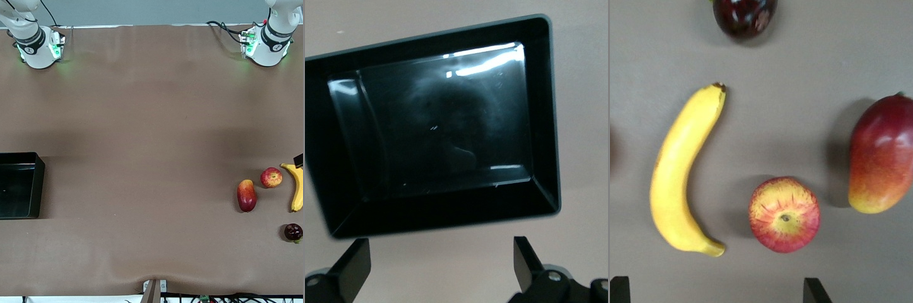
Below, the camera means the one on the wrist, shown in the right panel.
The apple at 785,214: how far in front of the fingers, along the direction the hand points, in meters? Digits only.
0.125
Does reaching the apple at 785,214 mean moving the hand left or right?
right
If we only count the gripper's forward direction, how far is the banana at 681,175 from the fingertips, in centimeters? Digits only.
14.5
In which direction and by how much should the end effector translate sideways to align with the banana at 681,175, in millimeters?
left by 45
